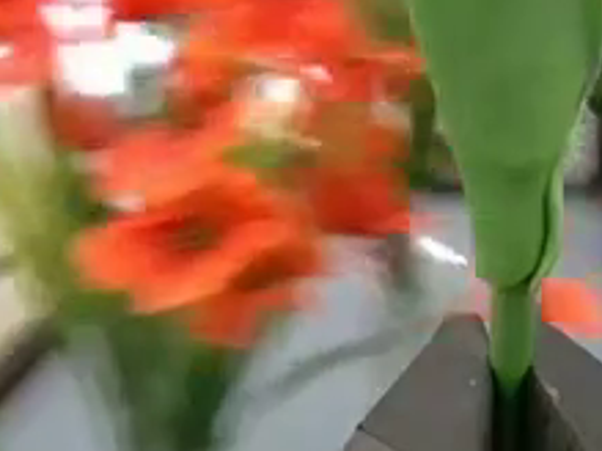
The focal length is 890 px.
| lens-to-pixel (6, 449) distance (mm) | 541 |
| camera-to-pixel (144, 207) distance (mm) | 181 |
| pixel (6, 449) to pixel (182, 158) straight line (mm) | 413 |
